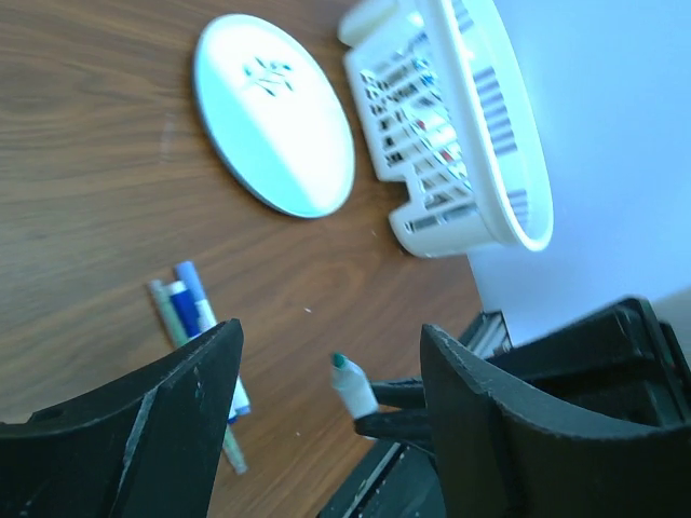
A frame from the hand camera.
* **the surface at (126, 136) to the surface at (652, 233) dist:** 72.9 cm
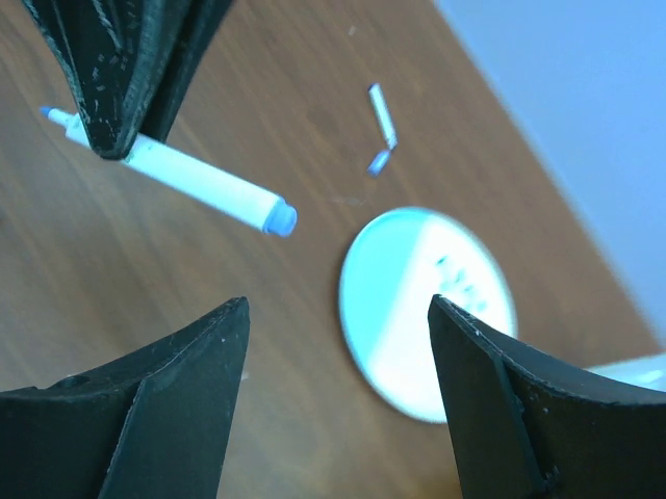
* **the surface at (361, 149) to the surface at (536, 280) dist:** 27.7 cm
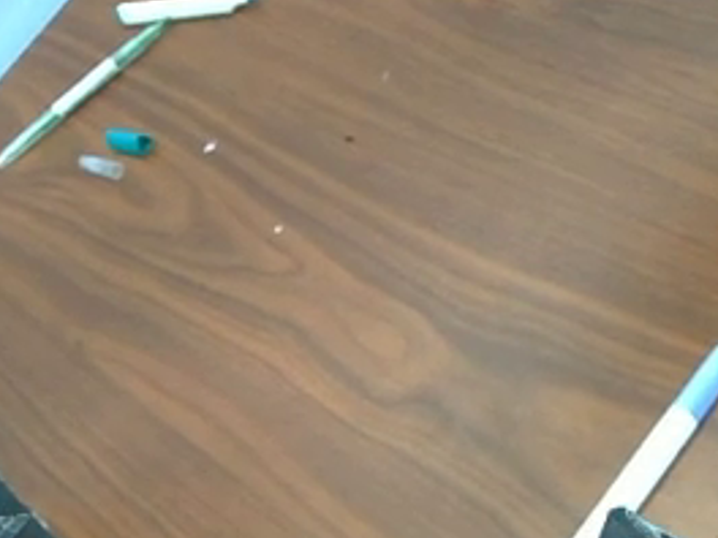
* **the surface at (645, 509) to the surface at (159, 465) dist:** 23.5 cm
